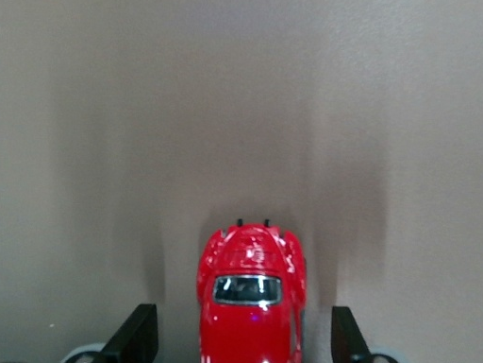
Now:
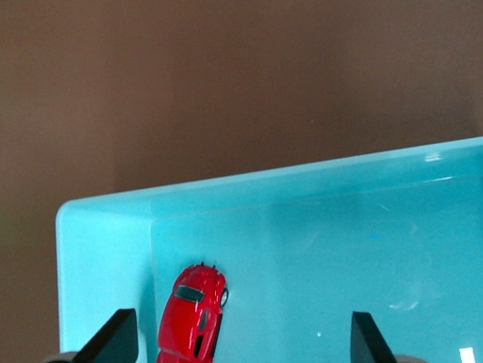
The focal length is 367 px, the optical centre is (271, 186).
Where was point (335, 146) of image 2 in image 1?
out of view
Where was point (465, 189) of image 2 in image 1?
out of view
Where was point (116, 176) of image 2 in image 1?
out of view
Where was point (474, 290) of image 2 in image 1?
out of view
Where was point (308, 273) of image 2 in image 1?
out of view
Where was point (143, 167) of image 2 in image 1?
out of view
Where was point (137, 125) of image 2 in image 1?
out of view
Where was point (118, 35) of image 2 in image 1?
out of view
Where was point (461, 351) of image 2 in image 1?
out of view
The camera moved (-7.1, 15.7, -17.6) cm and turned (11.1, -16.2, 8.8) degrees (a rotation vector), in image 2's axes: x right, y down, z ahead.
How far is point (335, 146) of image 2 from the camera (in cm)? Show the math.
Same point in image 1: out of view, so can't triangulate
Depth by eye ≈ 28.0 cm
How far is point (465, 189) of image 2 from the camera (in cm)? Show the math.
Same point in image 1: out of view, so can't triangulate
Depth by eye ≈ 25.1 cm
